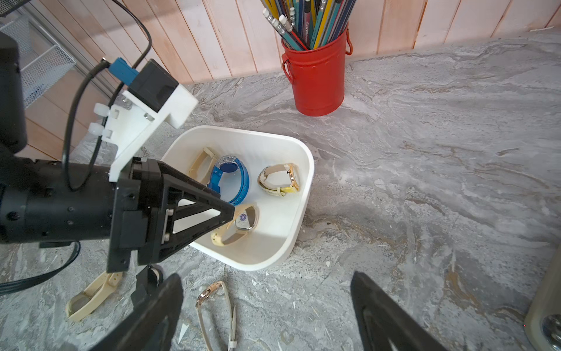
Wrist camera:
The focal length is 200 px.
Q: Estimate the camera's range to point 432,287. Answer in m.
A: 0.201 meters
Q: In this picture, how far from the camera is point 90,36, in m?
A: 0.556 meters
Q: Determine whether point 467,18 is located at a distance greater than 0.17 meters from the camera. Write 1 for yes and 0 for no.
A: 1
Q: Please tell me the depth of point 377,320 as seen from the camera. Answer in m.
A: 0.076 meters
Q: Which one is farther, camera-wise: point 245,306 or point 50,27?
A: point 50,27
